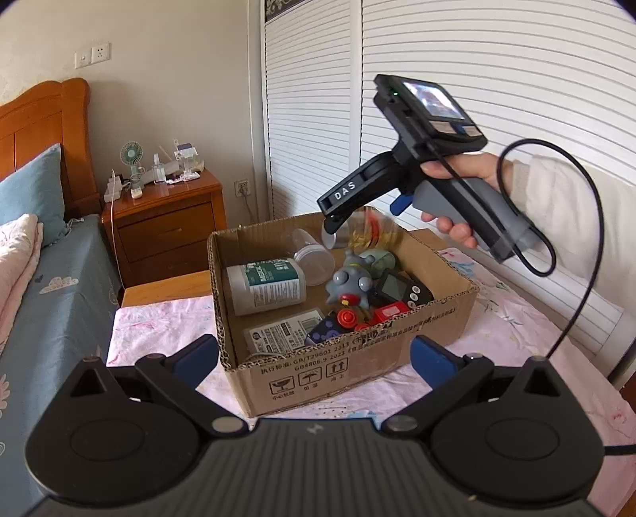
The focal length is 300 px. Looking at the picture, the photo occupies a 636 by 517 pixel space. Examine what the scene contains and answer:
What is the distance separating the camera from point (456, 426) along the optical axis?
0.06 metres

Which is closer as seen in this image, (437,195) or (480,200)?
(480,200)

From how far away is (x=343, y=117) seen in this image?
0.82 metres

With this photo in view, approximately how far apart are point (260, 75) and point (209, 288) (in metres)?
1.27

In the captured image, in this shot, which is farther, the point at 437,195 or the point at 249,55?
the point at 249,55

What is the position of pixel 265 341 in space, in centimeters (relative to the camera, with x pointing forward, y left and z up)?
(28.8, 4.8, -7.4)

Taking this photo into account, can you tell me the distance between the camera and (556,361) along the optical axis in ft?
0.83

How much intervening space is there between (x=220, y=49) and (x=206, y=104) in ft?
0.97

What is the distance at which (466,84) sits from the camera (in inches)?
17.06

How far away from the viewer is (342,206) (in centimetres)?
26.1

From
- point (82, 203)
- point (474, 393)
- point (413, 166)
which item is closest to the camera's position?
point (474, 393)

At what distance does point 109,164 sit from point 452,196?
1.38 m

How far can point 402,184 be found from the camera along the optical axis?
257 millimetres

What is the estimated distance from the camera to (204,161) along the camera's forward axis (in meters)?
1.33

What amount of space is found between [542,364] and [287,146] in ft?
4.25

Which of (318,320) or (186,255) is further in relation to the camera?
(186,255)

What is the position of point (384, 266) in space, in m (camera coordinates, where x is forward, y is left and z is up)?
(0.390, -0.095, 0.001)

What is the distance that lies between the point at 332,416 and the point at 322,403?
0.02 m

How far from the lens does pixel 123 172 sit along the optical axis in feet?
3.50

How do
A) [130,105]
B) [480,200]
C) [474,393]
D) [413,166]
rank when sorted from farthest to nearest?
[130,105] → [413,166] → [480,200] → [474,393]

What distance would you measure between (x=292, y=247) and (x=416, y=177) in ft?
0.81

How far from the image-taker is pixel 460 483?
0.127ft

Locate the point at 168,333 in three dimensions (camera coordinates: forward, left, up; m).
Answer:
(0.328, 0.179, -0.083)
